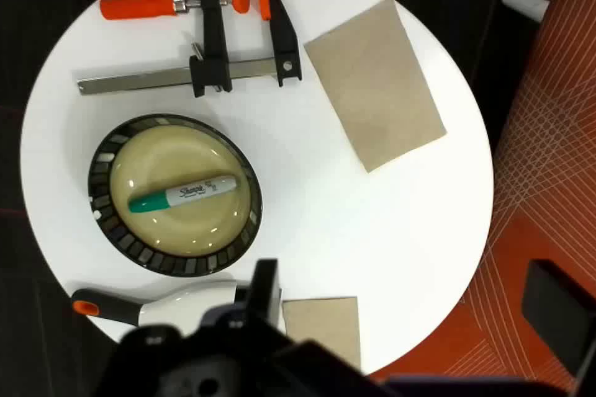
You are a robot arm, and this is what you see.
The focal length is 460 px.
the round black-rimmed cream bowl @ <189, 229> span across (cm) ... 19.6
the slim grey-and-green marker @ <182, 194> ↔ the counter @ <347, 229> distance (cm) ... 21.7
